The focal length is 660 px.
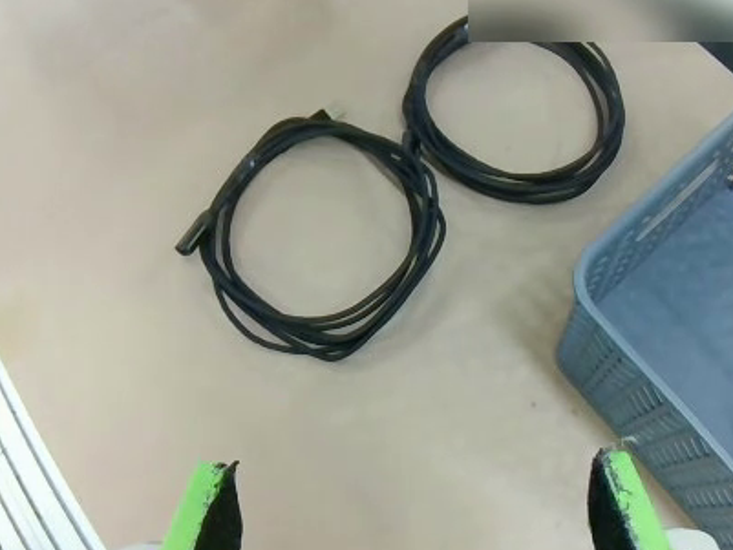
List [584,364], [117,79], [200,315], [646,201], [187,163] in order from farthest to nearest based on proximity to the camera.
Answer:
[117,79] → [187,163] → [200,315] → [584,364] → [646,201]

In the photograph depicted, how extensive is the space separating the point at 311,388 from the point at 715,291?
282 mm

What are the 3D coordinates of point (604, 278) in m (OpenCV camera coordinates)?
(0.137, 0.002, 0.365)

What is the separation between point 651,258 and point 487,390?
0.482ft

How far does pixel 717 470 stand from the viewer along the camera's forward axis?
27.4 cm

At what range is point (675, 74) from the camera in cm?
48.1

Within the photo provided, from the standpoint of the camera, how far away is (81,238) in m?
0.473

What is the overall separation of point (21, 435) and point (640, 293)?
1.817ft

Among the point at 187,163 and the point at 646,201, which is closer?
the point at 646,201

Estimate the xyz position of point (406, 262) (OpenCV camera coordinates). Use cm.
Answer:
(2.6, -0.8, 42.5)

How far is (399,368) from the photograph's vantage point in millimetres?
416

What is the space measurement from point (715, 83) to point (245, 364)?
16.83 inches

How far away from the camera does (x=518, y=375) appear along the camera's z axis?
0.407 meters

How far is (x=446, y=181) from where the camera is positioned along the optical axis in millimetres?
462

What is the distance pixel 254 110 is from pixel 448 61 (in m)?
0.157

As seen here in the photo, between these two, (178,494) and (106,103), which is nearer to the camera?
(178,494)

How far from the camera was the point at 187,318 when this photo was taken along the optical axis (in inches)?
17.37

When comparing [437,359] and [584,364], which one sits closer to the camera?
[584,364]

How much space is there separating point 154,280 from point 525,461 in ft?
0.920

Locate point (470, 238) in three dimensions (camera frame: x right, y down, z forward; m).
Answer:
(0.071, -0.025, 0.445)

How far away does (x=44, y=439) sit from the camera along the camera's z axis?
0.419 m

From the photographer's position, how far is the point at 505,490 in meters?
0.381

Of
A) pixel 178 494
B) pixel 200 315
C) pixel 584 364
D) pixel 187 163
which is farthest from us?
pixel 187 163
